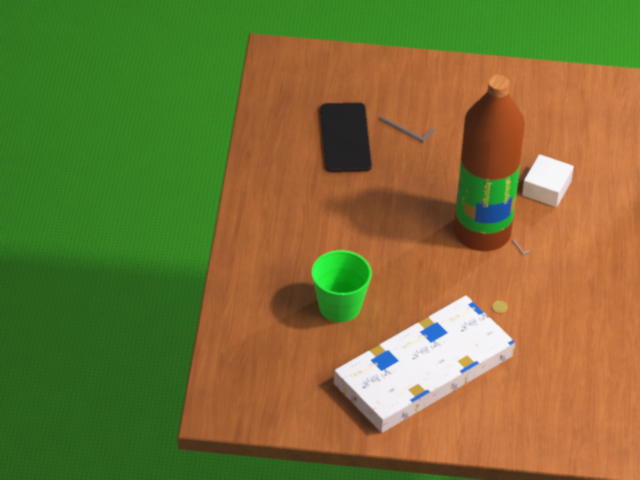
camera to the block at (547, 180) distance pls I'd say 13.0 feet.
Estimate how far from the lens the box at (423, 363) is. Its depth is about 12.2 feet.
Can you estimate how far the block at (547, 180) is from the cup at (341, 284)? Close to 1.2 feet.
